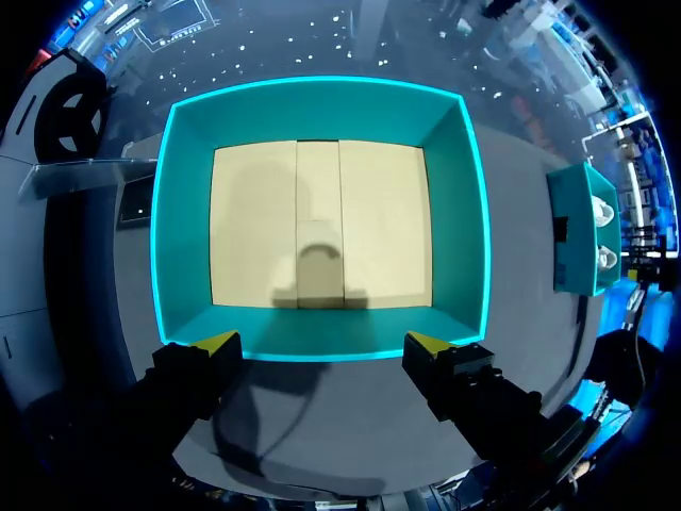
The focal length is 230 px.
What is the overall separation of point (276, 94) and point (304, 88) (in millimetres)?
35

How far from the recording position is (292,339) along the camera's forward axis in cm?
22.7

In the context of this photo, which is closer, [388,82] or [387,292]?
[388,82]

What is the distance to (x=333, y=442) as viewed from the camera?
34.1 centimetres

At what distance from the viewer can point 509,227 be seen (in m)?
0.35

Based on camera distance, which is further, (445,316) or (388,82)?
(445,316)

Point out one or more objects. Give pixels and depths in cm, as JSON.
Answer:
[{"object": "cardboard floor", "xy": [319, 225], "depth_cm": 32.9}]

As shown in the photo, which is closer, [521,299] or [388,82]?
[388,82]

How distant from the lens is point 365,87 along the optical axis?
20.5 centimetres

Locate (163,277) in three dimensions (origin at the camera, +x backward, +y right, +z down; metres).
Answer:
(-0.203, -0.193, 0.026)

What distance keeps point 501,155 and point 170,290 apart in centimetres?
62.1

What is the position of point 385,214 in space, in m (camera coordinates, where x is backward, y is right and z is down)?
(-0.332, 0.080, -0.061)

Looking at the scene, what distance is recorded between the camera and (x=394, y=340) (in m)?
0.22

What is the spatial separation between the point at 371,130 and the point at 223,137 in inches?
8.98

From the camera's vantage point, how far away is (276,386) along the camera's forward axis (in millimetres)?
335

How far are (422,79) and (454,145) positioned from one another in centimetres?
24.6

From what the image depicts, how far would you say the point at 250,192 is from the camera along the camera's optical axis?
0.32 metres

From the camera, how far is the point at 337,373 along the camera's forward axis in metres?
0.34
